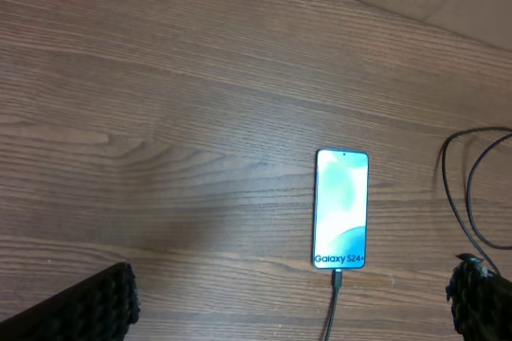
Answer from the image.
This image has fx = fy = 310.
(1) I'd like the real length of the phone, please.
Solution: 0.156 m
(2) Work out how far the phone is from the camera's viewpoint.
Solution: 0.415 m
